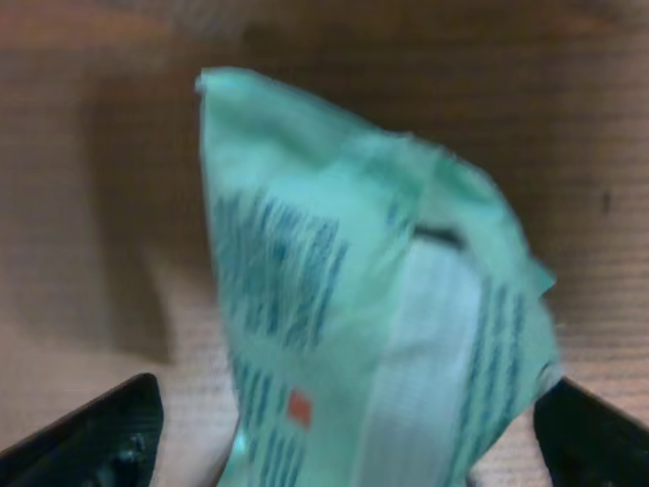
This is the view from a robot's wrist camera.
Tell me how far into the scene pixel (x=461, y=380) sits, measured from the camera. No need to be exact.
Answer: I'd say 6 cm.
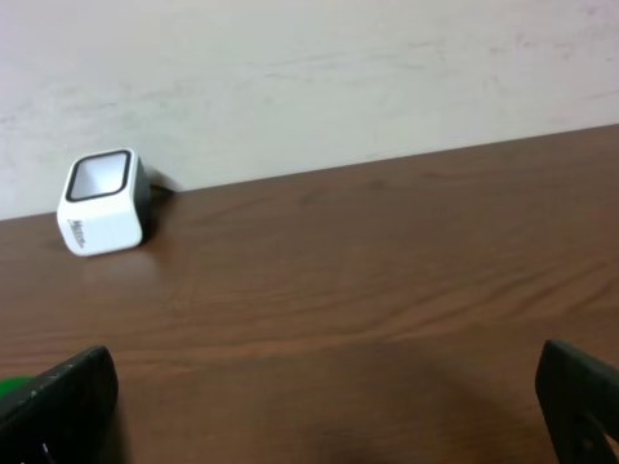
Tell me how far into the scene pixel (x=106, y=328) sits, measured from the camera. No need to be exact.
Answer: I'd say 38 cm.
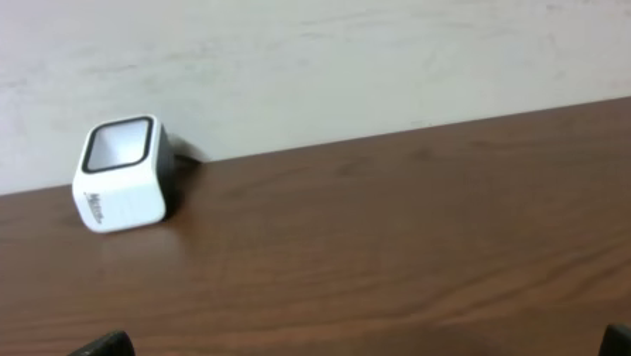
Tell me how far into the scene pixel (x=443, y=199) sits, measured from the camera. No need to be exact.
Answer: I'd say 43 cm.
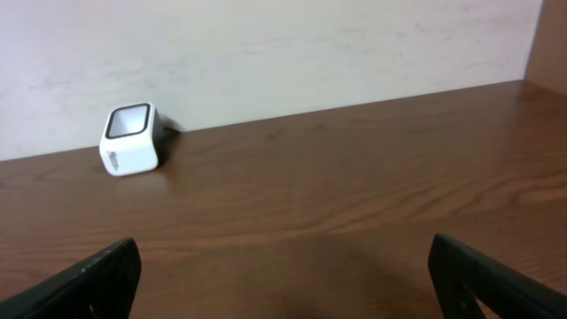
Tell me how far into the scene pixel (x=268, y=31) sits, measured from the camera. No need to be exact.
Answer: I'd say 52 cm.
